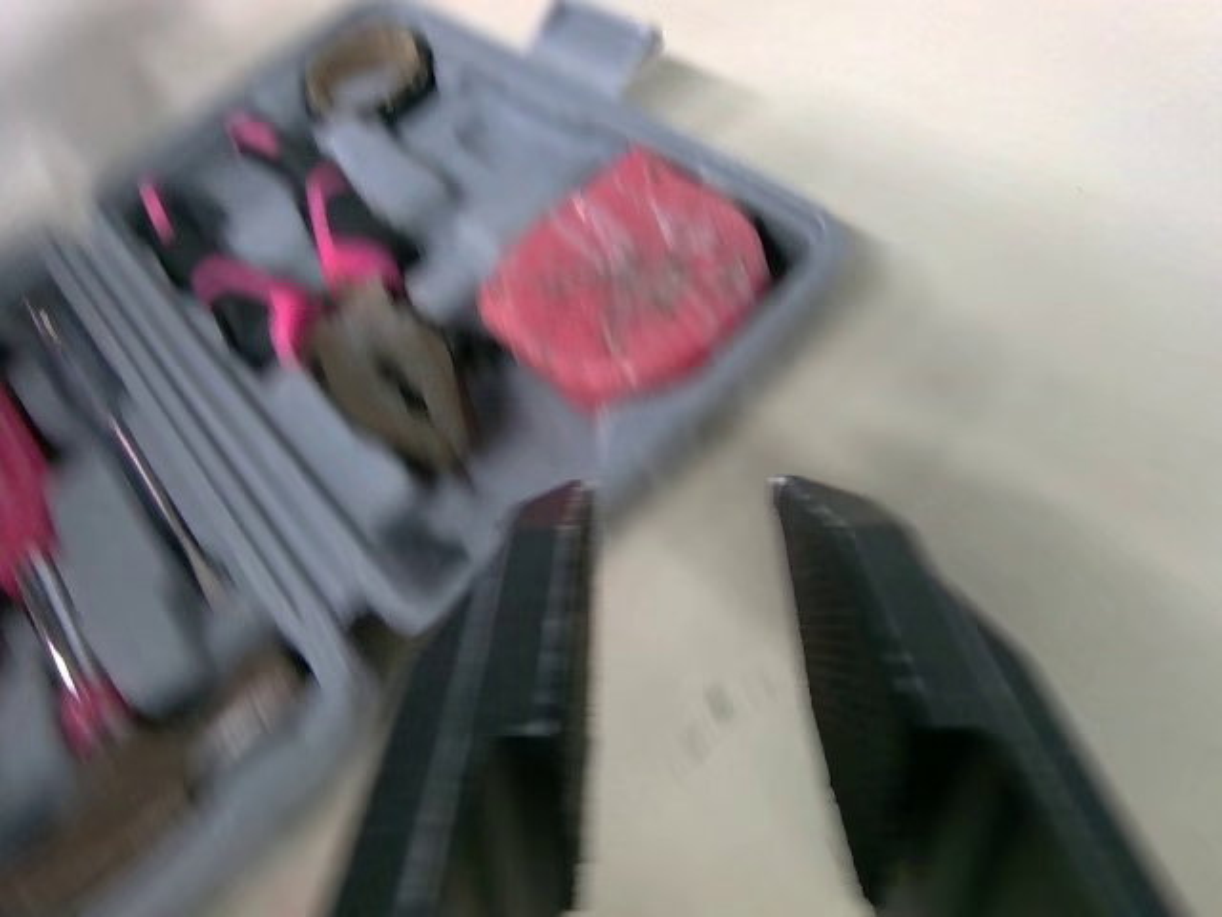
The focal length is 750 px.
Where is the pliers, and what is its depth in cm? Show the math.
Pixel: (384, 363)
Edges: (256, 368), (396, 232)
Size in the image = sqrt((396 - 256)^2 + (368 - 232)^2) = 195 px
Real size: about 4.7 cm
Depth = focal length * real size / size in the image = 750 * 4.7 / 195 = 18.1 cm
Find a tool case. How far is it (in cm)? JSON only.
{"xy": [329, 535], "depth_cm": 14.7}
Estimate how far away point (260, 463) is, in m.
0.16
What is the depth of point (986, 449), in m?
0.14
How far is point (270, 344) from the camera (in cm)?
17.6
